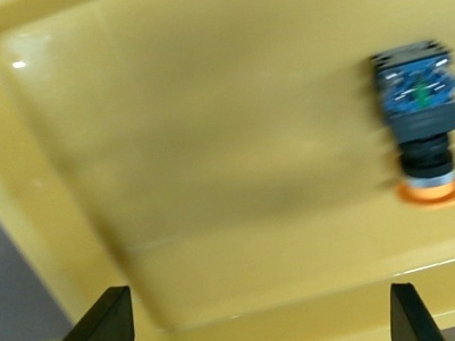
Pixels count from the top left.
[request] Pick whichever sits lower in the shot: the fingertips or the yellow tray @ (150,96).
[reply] the fingertips
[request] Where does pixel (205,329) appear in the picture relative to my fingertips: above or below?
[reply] below
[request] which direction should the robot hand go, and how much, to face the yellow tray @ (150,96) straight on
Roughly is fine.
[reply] 63 mm left, 71 mm up
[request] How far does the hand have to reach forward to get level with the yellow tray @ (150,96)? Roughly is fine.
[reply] 78 mm
